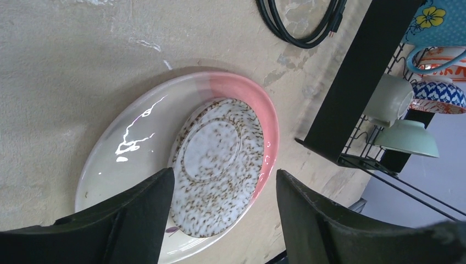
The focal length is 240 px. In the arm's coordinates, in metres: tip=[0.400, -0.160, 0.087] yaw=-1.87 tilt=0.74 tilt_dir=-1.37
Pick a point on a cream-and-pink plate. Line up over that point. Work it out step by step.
Cream-and-pink plate: at (130, 153)
Spot straight below the gripper: (182, 137)
Error right in the image ≈ -0.038 m
Error up in the image ≈ -0.005 m
Image right, in the arm's axes = (cos(yaw), sin(yaw)) = (cos(-1.87), sin(-1.87)) = (-0.295, -0.956)
Image up, in the arm's axes = (-sin(yaw), cos(yaw)) = (0.956, -0.295)
Move = error right × image right + error up × image up = -0.038 × (-0.295, -0.956) + (-0.005) × (0.956, -0.295) = (0.006, 0.038) m
Goal = tip + move = (0.400, -0.160) + (0.006, 0.038) = (0.406, -0.122) m
Length of the move = √(0.006² + 0.038²) = 0.038 m
Lined up before moving (within 0.02 m)? 0.038 ≥ 0.02, so no
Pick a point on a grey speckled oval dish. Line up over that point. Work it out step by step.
Grey speckled oval dish: at (217, 149)
Spot straight below the gripper: (182, 137)
Error right in the image ≈ 0.036 m
Error up in the image ≈ -0.030 m
Image right, in the arm's axes = (cos(yaw), sin(yaw)) = (cos(-1.87), sin(-1.87)) = (-0.295, -0.956)
Image up, in the arm's axes = (-sin(yaw), cos(yaw)) = (0.956, -0.295)
Move = error right × image right + error up × image up = 0.036 × (-0.295, -0.956) + (-0.030) × (0.956, -0.295) = (-0.039, -0.026) m
Goal = tip + move = (0.400, -0.160) + (-0.039, -0.026) = (0.361, -0.186) m
Length of the move = √((-0.039)² + (-0.026)²) = 0.047 m
Lined up before moving (within 0.02 m)? 0.047 ≥ 0.02, so no
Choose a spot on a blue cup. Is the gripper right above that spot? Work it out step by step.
Blue cup: at (437, 28)
Spot straight below the gripper: (182, 137)
Error right in the image ≈ 0.334 m
Error up in the image ≈ 0.066 m
Image right, in the arm's axes = (cos(yaw), sin(yaw)) = (cos(-1.87), sin(-1.87)) = (-0.295, -0.956)
Image up, in the arm's axes = (-sin(yaw), cos(yaw)) = (0.956, -0.295)
Move = error right × image right + error up × image up = 0.334 × (-0.295, -0.956) + 0.066 × (0.956, -0.295) = (-0.035, -0.339) m
Goal = tip + move = (0.400, -0.160) + (-0.035, -0.339) = (0.365, -0.499) m
Length of the move = √((-0.035)² + (-0.339)²) = 0.341 m
Lined up (within 0.02 m)? 0.341 ≥ 0.02, so no
